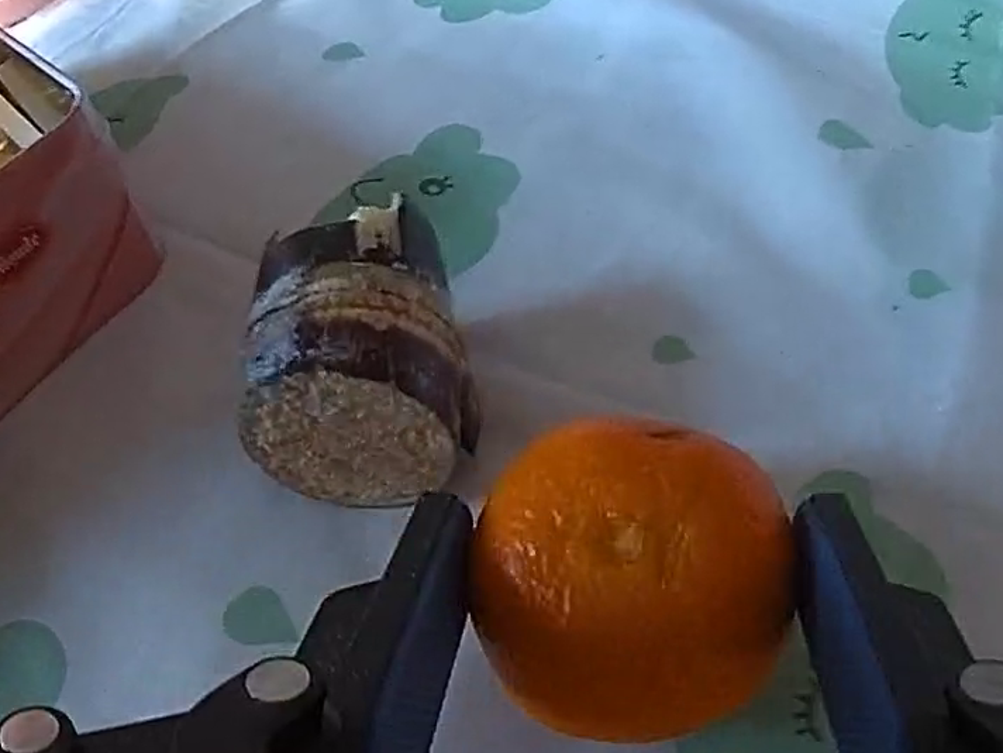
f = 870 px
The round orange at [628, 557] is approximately 0.04m in width.
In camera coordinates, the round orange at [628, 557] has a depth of 0.10m.
